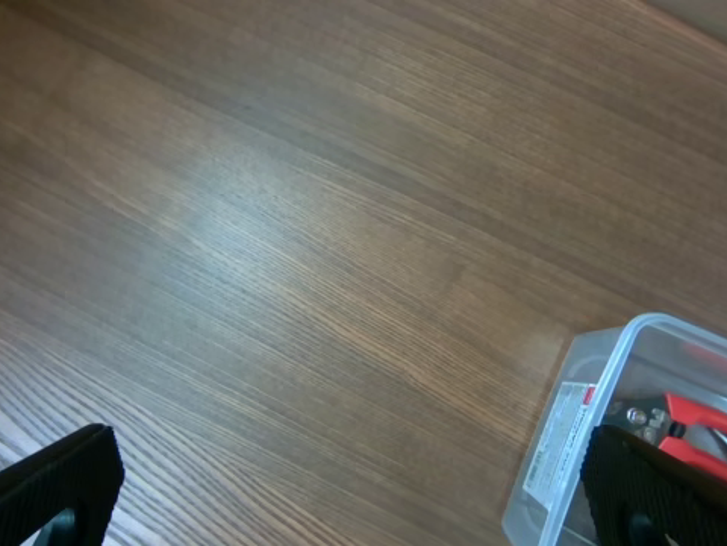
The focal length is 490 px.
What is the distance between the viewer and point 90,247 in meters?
0.392

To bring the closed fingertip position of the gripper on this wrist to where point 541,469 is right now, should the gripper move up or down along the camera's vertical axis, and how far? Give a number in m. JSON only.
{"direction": "down", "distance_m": 0.099}

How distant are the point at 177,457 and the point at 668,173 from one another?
453mm

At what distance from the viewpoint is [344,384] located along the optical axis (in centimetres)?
37.9

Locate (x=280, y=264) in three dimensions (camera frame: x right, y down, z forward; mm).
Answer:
(-66, -7, 392)

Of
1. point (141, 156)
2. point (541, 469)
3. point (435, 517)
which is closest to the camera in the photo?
point (541, 469)

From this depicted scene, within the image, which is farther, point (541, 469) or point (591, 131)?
point (591, 131)

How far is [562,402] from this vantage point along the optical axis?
0.349 meters

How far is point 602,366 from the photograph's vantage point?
29.7cm

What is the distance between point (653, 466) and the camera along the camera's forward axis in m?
0.075

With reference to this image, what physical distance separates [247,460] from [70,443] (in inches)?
12.35

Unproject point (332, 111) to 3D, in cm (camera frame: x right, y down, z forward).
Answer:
(-2.6, -13.5, 41.1)

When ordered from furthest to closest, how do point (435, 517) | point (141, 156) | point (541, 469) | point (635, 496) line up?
point (141, 156), point (435, 517), point (541, 469), point (635, 496)

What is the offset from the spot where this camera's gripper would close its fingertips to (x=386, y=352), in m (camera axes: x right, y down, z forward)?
(0.020, 0.028, 0.288)

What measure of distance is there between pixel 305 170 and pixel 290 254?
70 mm

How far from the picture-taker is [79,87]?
16.24 inches

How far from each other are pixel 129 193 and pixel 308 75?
0.178 m

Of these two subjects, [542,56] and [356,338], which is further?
[542,56]

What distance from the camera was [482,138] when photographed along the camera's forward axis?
1.343 ft

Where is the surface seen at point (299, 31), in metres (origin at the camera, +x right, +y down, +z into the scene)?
(-0.056, -0.208, 0.422)

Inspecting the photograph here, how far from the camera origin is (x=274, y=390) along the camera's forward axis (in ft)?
1.240

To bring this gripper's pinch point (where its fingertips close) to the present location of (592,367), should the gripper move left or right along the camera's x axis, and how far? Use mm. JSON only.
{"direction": "right", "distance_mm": 147}

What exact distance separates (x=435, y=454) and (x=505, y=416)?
61mm

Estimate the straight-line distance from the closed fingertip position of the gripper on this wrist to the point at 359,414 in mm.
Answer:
290

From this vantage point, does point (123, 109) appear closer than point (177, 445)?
No

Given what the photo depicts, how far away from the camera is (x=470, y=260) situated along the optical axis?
39.4cm

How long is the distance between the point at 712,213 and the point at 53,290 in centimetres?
53.7
